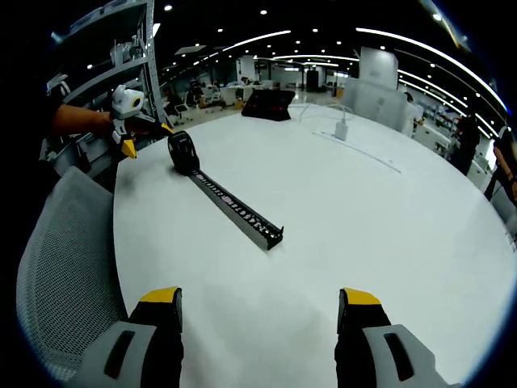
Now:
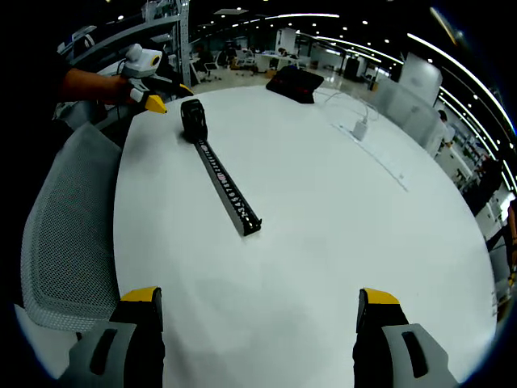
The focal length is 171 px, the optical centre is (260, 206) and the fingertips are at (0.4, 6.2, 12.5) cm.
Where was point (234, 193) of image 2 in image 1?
[245, 211]
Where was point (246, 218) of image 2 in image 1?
[266, 231]
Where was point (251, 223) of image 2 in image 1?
[272, 234]
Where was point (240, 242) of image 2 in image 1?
[264, 256]
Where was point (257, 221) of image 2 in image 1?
[278, 231]
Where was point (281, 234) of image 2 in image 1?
[304, 239]
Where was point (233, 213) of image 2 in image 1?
[249, 230]
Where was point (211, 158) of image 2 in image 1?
[210, 184]
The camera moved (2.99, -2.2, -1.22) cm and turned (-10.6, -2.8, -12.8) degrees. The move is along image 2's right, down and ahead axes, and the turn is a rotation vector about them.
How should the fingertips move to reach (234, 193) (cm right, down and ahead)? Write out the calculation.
Same point in image 1: (245, 211)
Lens distortion: small
Without the rotation = (245, 211) rotated by (10.6, 2.8, 12.8) degrees = (256, 177)
Disparity in x = 256 - 234 = 22 px
Pixels from centre = 256 - 260 = -4 px
Depth = (focal length * move right - pixels from centre * move ahead) / disparity = (171 * 2.99 - (-4) * (-1.22)) / 22 = (511.29 - 4.88) / 22 = 506.41 / 22 = 23.0 cm
Right of the camera = (x - centre x) * depth / focal length = (234 - 260) * 23.0 / 171 = -3.5 cm
Down from the camera = (y - centre y) * depth / focal length = (193 - 206) * 23.0 / 171 = -1.7 cm
Offset = (right, down, depth) - fingertips = (-3.5, -1.7, 23.0) - (0.4, 6.2, 12.5) = (-3.9, -7.9, 10.5) cm
Is that point where the fingertips would close? no
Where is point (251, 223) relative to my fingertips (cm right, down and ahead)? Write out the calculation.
Same point in image 1: (272, 234)
Lens distortion: small
Without the rotation = (272, 234) rotated by (10.6, 2.8, 12.8) degrees = (277, 205)
Disparity in x = 277 - 251 = 26 px
Pixels from centre = 277 - 260 = 17 px
Depth = (focal length * move right - pixels from centre * move ahead) / disparity = (171 * 2.99 - 17 * (-1.22)) / 26 = (511.29 - (-20.74)) / 26 = 532.03 / 26 = 20.5 cm
Right of the camera = (x - centre x) * depth / focal length = (251 - 260) * 20.5 / 171 = -1.1 cm
Down from the camera = (y - centre y) * depth / focal length = (223 - 206) * 20.5 / 171 = 2.0 cm
Offset = (right, down, depth) - fingertips = (-1.1, 2.0, 20.5) - (0.4, 6.2, 12.5) = (-1.5, -4.2, 8.0) cm
Is that point where the fingertips would close? no
